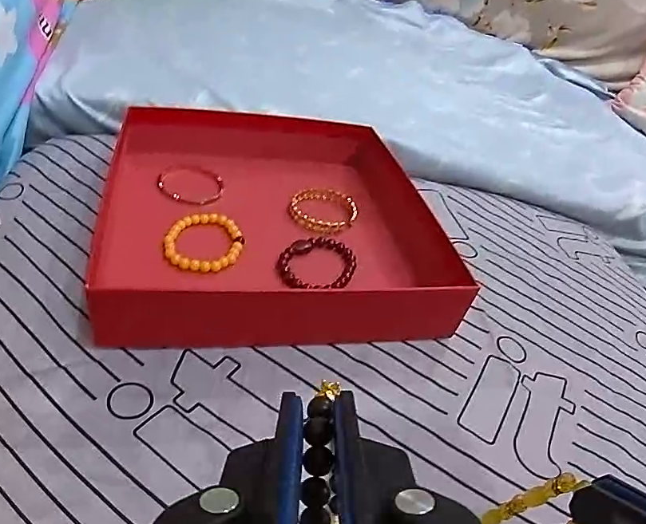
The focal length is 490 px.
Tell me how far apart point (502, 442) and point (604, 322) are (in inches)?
7.94

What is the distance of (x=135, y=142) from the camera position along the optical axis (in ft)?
1.397

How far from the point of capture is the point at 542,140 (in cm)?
66.4

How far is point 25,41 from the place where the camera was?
15.99 inches

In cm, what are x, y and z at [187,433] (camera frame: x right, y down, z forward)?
(-7.1, 9.0, 24.0)

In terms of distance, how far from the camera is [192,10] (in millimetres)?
752

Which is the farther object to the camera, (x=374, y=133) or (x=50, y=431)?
(x=374, y=133)

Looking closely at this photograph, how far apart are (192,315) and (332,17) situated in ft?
2.812

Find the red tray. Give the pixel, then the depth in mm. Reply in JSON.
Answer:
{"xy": [276, 311], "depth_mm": 277}

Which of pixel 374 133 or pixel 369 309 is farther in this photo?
pixel 374 133

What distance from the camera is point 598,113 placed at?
3.240 feet

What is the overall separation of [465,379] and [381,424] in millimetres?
76

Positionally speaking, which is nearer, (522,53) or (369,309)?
(369,309)

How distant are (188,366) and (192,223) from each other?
0.134m

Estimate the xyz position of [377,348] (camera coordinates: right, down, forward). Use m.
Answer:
(0.036, 0.057, 0.317)

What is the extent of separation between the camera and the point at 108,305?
0.245 m

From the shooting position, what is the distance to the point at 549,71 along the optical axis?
3.746 feet

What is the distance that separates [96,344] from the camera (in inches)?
10.36
